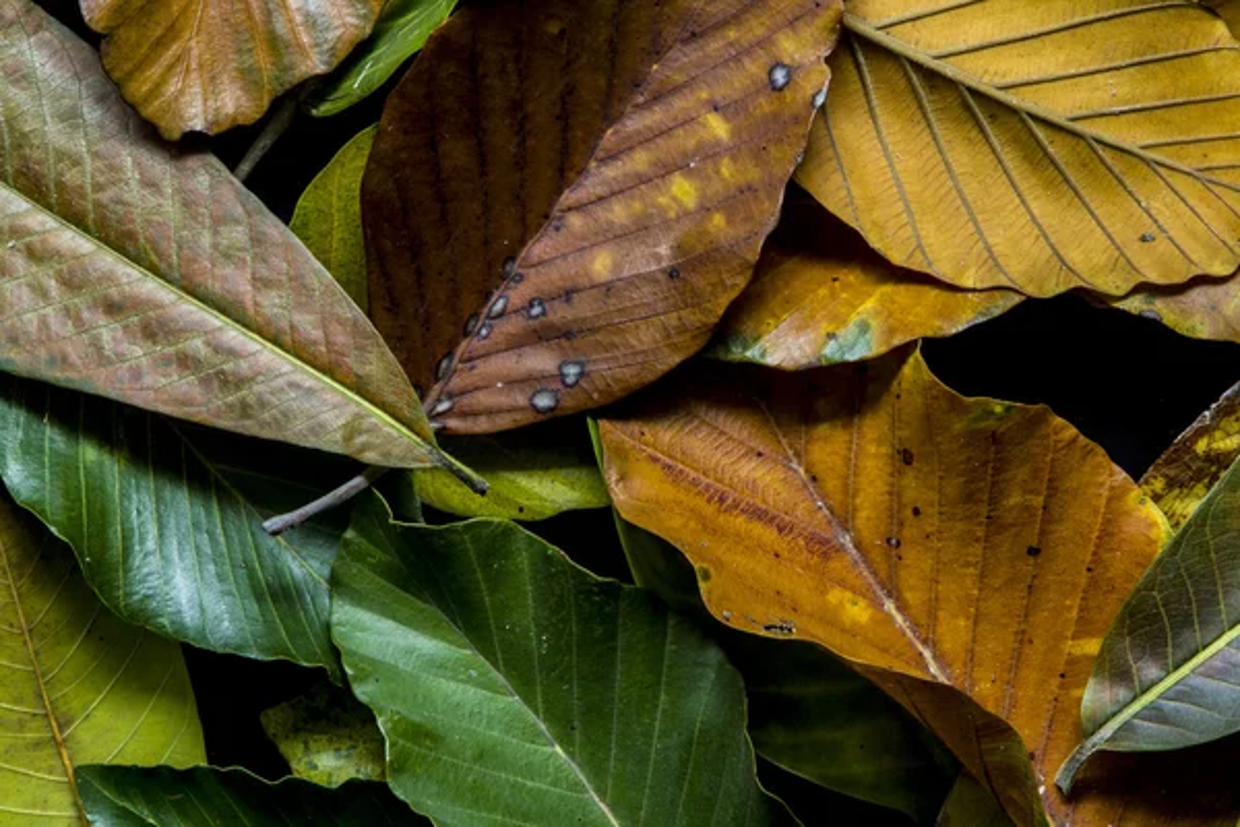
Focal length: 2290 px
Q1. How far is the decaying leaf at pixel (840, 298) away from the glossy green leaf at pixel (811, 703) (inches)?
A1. Around 3.3 inches, point to point.

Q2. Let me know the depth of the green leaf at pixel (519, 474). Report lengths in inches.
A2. That's 18.6 inches.

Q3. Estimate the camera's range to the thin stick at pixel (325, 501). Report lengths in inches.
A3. Its depth is about 18.0 inches.

